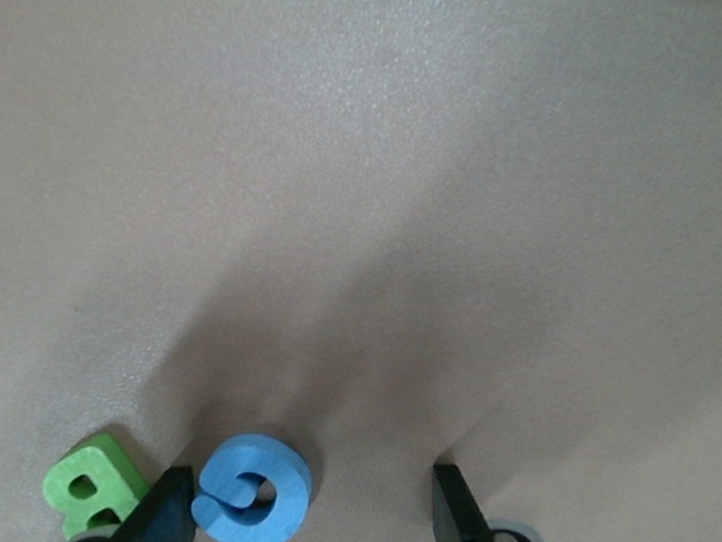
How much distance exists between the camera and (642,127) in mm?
136

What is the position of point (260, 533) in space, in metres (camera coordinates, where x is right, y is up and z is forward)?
(-0.028, -0.073, 0.139)

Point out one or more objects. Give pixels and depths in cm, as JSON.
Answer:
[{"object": "blue round letter", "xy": [253, 493], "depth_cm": 13.8}, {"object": "green letter", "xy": [89, 485], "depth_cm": 14.1}]

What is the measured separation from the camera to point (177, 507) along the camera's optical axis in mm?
134

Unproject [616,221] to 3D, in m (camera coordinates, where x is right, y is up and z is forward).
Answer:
(0.067, 0.013, 0.138)

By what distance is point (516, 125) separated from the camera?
0.442ft

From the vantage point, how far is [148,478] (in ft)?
0.47

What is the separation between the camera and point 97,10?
130 millimetres

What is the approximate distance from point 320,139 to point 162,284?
5.7 centimetres

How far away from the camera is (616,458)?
5.77 inches

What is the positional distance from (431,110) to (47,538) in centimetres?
16.5

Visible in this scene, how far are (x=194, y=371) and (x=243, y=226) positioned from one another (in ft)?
0.14

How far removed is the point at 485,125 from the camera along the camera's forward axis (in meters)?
0.14

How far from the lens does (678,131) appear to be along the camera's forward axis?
0.445 ft

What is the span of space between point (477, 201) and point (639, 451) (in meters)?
0.09
